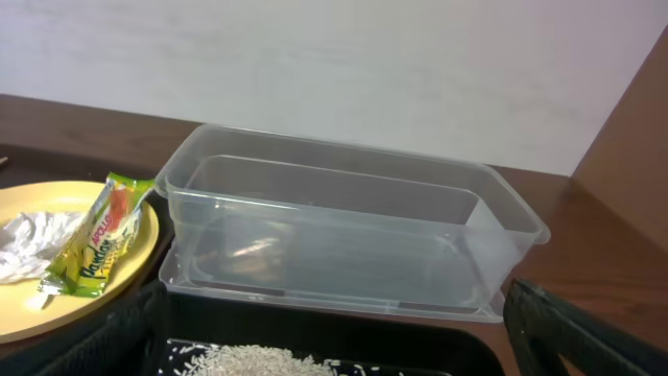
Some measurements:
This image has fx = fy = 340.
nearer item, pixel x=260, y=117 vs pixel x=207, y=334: Pixel x=207, y=334
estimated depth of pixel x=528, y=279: 37.9 centimetres
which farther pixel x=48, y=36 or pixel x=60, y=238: Pixel x=48, y=36
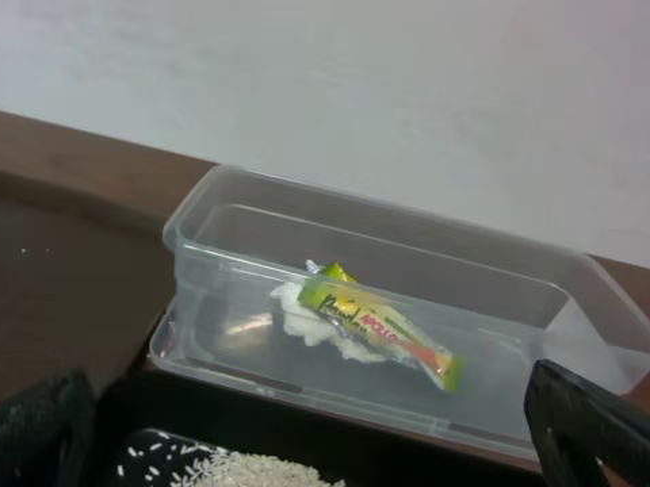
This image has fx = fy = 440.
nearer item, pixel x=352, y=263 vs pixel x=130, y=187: Pixel x=352, y=263
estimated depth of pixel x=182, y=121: 58.8 centimetres
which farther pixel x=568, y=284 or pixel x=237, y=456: Pixel x=568, y=284
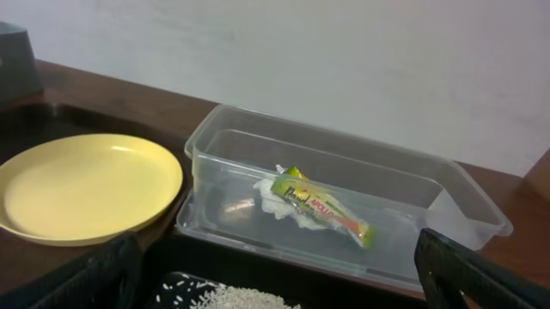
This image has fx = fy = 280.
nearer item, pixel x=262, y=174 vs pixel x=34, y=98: Pixel x=262, y=174
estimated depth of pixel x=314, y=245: 31.6 centimetres
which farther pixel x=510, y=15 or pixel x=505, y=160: Pixel x=505, y=160
